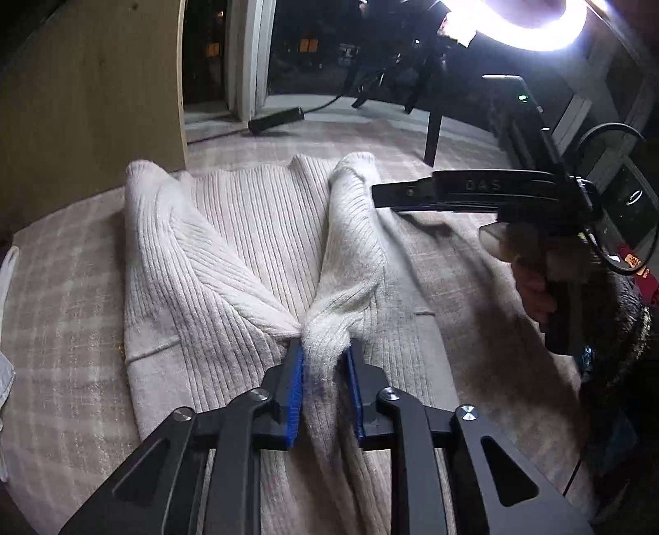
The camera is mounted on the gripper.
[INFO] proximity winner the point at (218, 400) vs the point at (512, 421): The point at (218, 400)
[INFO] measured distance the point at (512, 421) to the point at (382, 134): 378 mm
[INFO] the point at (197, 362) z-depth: 115 mm
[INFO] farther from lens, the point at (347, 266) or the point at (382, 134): The point at (382, 134)
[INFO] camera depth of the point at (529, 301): 150 mm
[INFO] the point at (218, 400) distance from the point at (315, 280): 94 mm
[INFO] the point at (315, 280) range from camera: 166 mm
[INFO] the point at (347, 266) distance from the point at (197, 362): 99 mm
